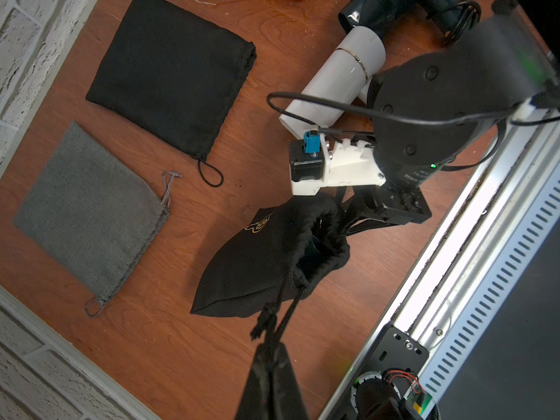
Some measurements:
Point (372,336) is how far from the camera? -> Around 371 millimetres.
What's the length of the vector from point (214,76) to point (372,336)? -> Around 469 millimetres.
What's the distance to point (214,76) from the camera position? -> Around 393 millimetres.
